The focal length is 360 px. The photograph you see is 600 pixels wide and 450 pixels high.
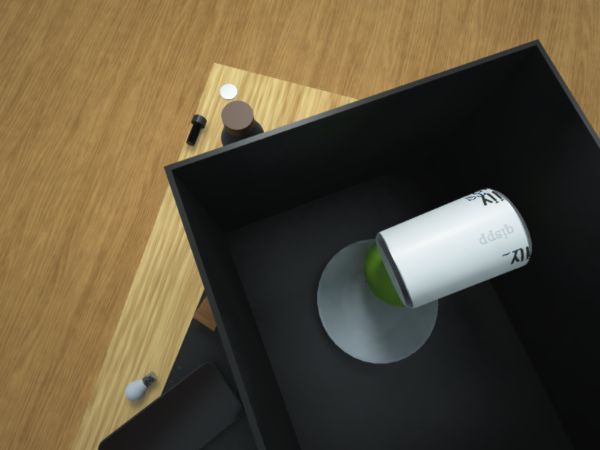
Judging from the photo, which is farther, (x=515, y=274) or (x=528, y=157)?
(x=515, y=274)

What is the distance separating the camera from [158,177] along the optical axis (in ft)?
4.785

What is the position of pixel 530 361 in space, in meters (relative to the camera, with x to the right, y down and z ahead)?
(0.279, 0.164, 0.435)

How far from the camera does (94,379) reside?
4.202ft

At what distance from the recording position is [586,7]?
1731 millimetres

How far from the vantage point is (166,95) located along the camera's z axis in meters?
1.542

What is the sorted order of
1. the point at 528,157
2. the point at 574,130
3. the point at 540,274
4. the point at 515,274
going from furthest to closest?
the point at 515,274
the point at 540,274
the point at 528,157
the point at 574,130

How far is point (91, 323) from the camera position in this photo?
4.340 ft

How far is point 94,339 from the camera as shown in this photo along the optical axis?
4.302ft

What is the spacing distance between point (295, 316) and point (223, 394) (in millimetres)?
118

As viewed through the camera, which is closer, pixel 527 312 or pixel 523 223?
pixel 523 223

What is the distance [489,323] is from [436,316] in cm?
8.0

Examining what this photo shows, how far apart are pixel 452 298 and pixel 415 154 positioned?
18.5cm

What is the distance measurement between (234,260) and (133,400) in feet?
0.616

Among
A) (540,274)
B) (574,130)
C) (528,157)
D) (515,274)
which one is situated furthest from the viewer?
(515,274)

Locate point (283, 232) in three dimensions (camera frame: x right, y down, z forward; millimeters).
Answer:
(-22, 9, 460)

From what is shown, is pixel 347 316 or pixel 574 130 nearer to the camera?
pixel 574 130

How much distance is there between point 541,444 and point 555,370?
0.095m

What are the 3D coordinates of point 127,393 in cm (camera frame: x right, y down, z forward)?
(-18.9, 18.5, 39.5)

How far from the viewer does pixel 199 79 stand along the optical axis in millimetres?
1565

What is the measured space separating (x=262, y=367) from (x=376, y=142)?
239 mm

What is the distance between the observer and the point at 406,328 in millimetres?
429

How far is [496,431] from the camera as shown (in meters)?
0.416
